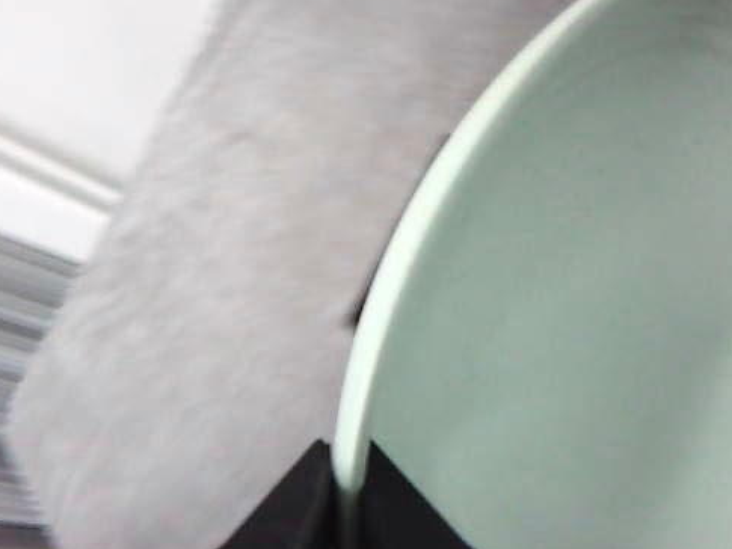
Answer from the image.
Of pixel x=533, y=106 and pixel x=100, y=177, is the latter farther from the camera? True or false?
=> true
Of pixel x=212, y=251 and pixel x=664, y=278, is the latter farther from the camera? True or false?
=> false
Of pixel x=151, y=498 and pixel x=53, y=407, is the latter farther from the camera? True or false?
=> true
Camera-to-pixel x=290, y=52 range? Round it.
=> 61 cm
Length of the straight line joining pixel x=664, y=278 and pixel x=212, y=251? Round it.
=> 49 cm
Estimate the real-world distance between pixel x=100, y=177 and pixel x=290, y=52. Round it.
=> 92 cm
